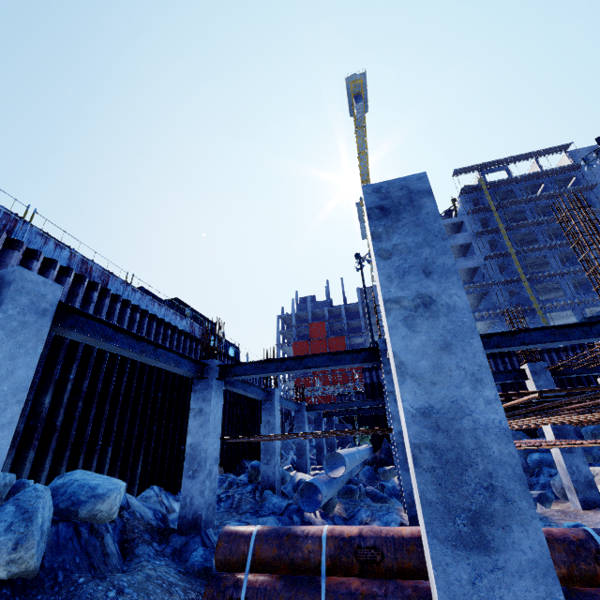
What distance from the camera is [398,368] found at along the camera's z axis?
2164 millimetres

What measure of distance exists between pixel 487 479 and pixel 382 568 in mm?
4220

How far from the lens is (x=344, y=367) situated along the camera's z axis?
7566 mm

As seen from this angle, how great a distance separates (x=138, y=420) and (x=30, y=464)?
3.66 metres

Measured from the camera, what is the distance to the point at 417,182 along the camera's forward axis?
2.80 meters

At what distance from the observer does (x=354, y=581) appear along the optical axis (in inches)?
181

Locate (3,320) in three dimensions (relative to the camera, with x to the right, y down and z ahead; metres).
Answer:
(-3.59, 0.24, 3.63)

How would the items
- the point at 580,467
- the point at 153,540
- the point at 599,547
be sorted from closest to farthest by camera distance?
1. the point at 599,547
2. the point at 153,540
3. the point at 580,467

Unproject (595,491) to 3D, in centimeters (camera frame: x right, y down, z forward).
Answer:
(870, 564, 883)

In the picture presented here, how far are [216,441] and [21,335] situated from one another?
17.1 feet

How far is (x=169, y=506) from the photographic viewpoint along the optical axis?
8.56 metres

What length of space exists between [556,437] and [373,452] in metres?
14.3

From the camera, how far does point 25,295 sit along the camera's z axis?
12.8 ft

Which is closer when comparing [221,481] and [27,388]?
[27,388]

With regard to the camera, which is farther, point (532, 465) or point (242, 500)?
point (532, 465)

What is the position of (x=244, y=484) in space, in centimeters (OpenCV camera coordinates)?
(-222, 733, 1194)

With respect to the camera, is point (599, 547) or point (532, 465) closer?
point (599, 547)

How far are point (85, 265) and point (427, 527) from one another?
1522 cm

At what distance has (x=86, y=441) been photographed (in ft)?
30.2

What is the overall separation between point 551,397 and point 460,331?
1.32m

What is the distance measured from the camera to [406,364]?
2164mm

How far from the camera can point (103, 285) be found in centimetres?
1365

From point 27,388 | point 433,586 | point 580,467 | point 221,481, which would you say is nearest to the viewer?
point 433,586
